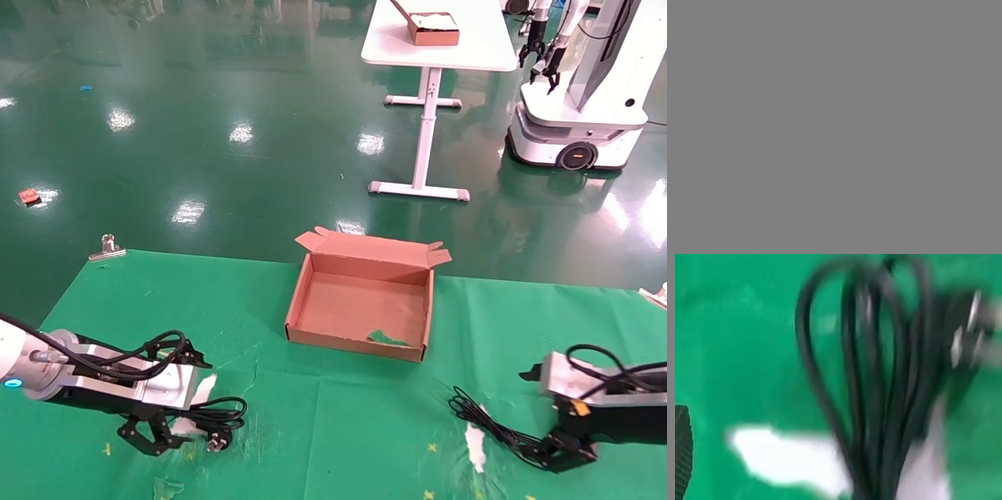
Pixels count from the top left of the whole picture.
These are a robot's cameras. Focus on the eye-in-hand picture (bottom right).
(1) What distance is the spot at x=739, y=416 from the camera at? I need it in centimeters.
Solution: Estimated at 24.2 cm.
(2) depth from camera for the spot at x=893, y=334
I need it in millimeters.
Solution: It's about 211 mm away.
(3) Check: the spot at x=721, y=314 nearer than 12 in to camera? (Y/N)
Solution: Y
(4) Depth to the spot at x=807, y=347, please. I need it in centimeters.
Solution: Depth: 21.8 cm.
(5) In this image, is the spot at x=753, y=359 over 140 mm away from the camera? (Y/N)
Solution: Y
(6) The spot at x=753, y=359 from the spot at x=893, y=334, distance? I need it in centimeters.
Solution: roughly 6.9 cm
